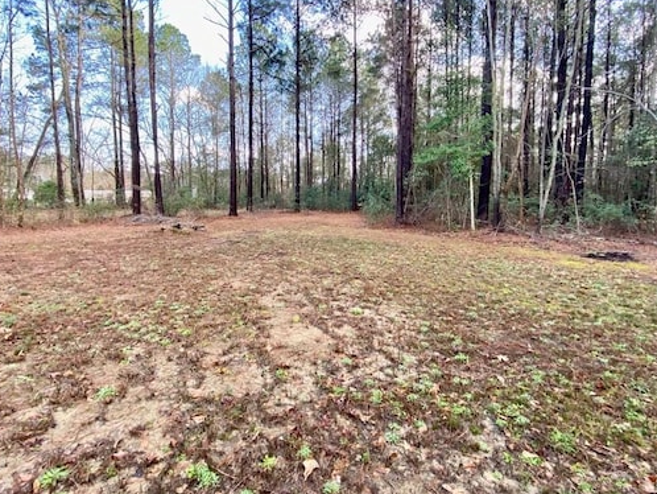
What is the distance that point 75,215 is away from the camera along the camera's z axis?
31.0 ft

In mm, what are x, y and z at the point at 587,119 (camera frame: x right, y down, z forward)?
(7171, -3585, 9436)

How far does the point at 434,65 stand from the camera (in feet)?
46.0

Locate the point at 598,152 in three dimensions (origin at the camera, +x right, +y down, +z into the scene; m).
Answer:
(9.34, -3.35, 11.92)

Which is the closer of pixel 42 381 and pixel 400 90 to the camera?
pixel 42 381

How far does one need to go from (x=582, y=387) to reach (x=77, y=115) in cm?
1701

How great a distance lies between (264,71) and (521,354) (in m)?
15.0

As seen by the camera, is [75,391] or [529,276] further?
[529,276]

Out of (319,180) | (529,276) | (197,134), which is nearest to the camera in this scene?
(529,276)

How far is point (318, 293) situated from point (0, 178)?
901cm

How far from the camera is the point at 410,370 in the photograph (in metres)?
2.23

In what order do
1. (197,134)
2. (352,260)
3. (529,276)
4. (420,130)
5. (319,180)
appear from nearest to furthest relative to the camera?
(529,276)
(352,260)
(420,130)
(197,134)
(319,180)

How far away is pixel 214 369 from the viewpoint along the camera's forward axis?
218 cm

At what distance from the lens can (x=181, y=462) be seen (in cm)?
147

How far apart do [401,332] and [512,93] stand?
12491 mm

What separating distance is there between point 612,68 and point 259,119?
54.5 feet

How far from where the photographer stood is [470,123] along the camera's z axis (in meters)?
7.74

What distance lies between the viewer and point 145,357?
2.27m

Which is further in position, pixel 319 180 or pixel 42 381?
pixel 319 180

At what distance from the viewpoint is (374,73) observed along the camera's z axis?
15.0 m

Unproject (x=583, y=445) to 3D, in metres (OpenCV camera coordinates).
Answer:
(1.12, 0.86, 1.63)

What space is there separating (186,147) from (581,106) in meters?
19.9

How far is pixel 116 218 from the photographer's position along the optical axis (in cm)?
1013
